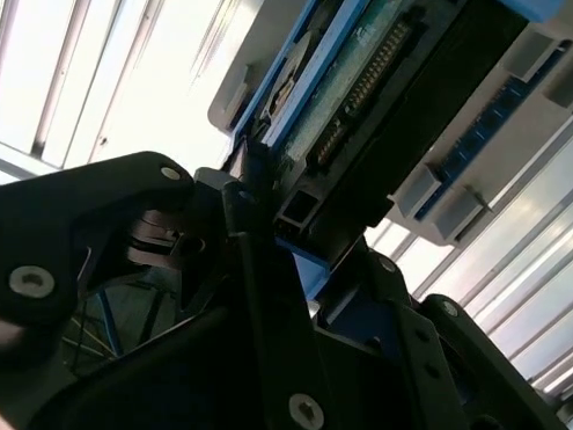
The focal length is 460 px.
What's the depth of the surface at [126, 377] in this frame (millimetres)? 66 millimetres
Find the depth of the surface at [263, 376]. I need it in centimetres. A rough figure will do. 7 centimetres
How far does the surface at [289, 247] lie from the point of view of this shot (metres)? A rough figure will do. 0.12 metres
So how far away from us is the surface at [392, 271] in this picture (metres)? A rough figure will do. 0.13 metres
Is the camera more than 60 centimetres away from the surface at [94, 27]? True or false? False
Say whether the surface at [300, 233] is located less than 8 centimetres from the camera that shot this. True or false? False
